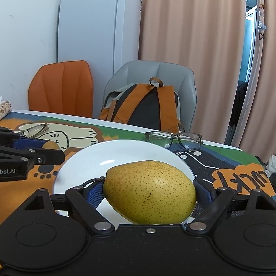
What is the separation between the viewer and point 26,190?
0.744 feet

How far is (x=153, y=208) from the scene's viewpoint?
0.317ft

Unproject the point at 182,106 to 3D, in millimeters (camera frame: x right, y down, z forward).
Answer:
(188, -135, 669)

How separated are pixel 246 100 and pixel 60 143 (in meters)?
1.482

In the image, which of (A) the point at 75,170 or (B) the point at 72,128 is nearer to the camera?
(A) the point at 75,170

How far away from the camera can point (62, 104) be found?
1.008 metres

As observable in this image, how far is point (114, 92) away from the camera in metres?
0.763

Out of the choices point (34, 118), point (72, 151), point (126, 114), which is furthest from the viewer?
point (126, 114)

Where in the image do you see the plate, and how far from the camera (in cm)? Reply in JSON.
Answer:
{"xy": [124, 153], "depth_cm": 29.4}

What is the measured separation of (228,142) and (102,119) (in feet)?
4.518

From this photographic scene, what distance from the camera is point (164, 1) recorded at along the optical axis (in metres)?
1.006

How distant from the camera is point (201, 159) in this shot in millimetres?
326

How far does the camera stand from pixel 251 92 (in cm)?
113.1

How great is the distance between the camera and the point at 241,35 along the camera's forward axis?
92.3 centimetres

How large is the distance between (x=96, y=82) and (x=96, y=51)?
0.220 m

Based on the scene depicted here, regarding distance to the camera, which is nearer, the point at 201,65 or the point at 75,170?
the point at 75,170

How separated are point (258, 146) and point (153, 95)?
1386mm

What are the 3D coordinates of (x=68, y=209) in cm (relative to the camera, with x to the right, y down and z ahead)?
(-4.2, 4.1, 8.2)

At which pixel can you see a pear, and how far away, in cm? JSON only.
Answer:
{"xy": [149, 191], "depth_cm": 9.9}
